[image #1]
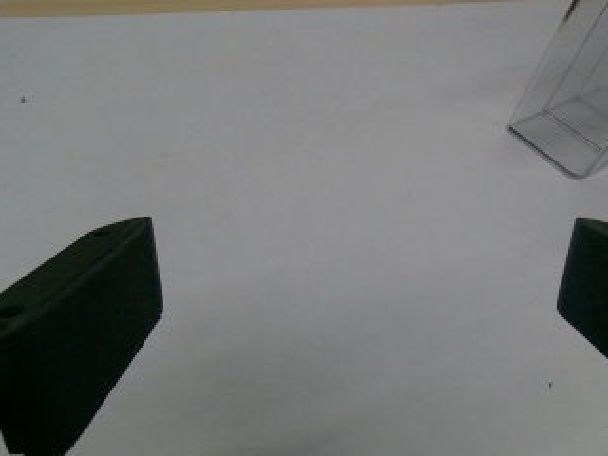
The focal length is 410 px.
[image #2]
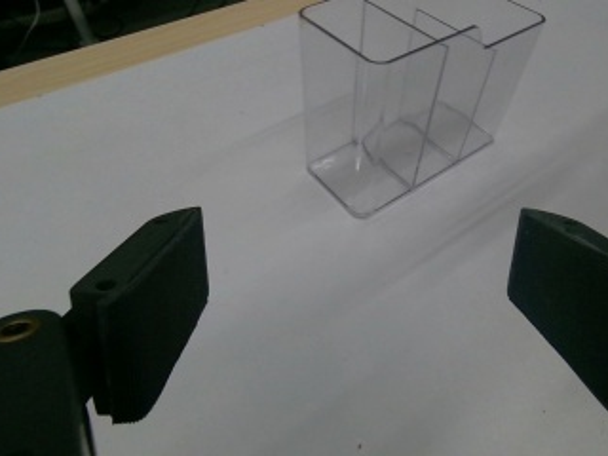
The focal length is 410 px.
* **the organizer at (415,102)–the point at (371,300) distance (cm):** 10.3
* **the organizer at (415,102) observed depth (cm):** 19.9
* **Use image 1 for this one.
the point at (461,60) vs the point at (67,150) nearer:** point at (67,150)
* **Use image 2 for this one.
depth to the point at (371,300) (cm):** 21.5
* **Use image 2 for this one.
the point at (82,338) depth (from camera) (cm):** 7.0
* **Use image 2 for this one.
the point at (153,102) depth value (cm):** 33.1
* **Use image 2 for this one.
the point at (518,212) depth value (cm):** 24.5
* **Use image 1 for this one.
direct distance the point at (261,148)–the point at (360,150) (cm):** 5.8
